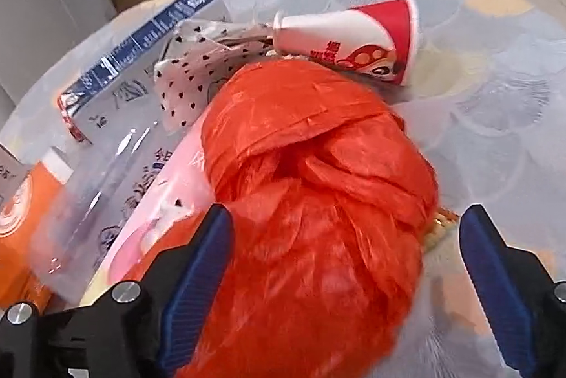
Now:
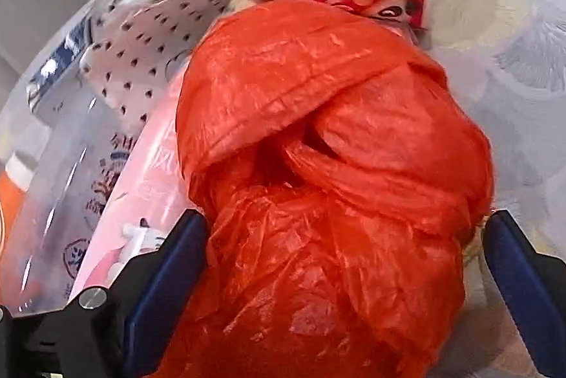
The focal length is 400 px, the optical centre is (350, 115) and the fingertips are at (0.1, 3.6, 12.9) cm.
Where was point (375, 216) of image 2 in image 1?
[368, 208]
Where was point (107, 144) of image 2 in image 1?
[151, 155]
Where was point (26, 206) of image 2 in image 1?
[63, 195]
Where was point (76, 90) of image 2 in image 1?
[112, 106]
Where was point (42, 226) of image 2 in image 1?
[81, 213]
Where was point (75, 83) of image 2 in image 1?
[110, 100]
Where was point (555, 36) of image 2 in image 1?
[504, 90]
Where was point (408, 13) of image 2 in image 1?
[394, 72]
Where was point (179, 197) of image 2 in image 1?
[206, 194]
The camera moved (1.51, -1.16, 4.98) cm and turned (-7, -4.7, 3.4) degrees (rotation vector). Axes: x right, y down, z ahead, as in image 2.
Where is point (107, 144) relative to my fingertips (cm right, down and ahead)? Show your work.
In image 1: (151, 155)
Lens distortion: too large to triangulate
Depth ≈ 14.7 cm
Right of the camera ≈ -10.3 cm
Down from the camera ≈ 1.2 cm
From the fingertips = (right, down, depth) - fingertips = (-10.3, 1.2, 14.7) - (0.1, 3.6, 12.9) = (-10.4, -2.4, 1.8) cm
Between the fingers? no
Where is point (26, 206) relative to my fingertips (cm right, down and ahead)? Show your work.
In image 1: (63, 195)
Lens distortion: too large to triangulate
Depth ≈ 13.7 cm
Right of the camera ≈ -15.1 cm
Down from the camera ≈ 4.3 cm
From the fingertips = (right, down, depth) - fingertips = (-15.1, 4.3, 13.7) - (0.1, 3.6, 12.9) = (-15.2, 0.7, 0.8) cm
Between the fingers? no
